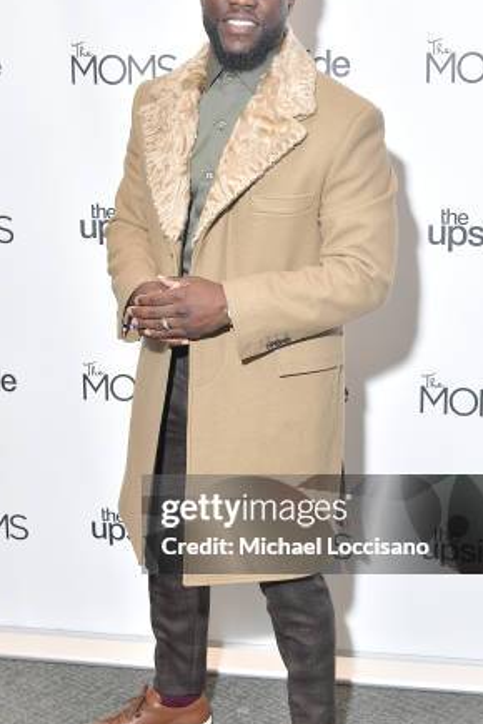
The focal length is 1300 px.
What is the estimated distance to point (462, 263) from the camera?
295 centimetres

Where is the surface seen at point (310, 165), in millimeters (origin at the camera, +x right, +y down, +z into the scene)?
(124, -353, 2330)

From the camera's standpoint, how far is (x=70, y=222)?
3082mm

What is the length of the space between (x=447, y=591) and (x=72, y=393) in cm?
102

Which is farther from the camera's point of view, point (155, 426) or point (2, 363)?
point (2, 363)

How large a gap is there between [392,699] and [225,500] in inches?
33.7

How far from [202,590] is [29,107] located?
120 centimetres

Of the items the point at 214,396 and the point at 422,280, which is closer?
the point at 214,396

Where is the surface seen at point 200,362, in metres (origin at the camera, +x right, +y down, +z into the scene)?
(-0.08, 0.00, 2.40)

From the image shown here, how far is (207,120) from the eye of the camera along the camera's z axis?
2.43 m

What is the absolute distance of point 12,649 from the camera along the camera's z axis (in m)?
3.22

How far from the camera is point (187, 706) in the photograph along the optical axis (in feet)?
9.27

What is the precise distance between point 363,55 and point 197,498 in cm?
109

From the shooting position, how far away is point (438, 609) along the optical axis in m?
3.14

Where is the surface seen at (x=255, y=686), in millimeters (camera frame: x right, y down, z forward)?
(33, 769, 3082)

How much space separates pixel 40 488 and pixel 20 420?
0.18m

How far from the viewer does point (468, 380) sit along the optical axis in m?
3.01

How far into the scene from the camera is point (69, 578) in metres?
3.29

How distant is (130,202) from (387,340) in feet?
2.44

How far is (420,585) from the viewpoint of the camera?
10.3 feet

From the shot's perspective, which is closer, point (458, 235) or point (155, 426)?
point (155, 426)
